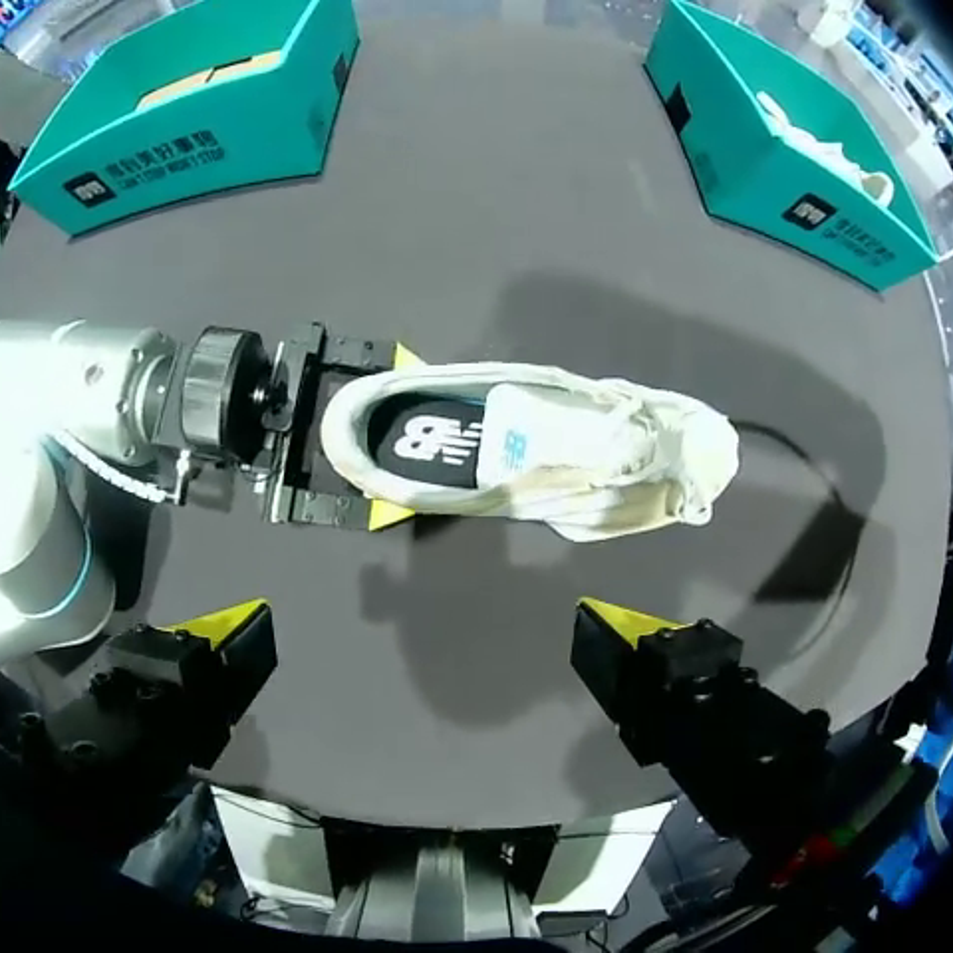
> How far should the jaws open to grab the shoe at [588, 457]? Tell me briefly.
Probably around 9 cm.
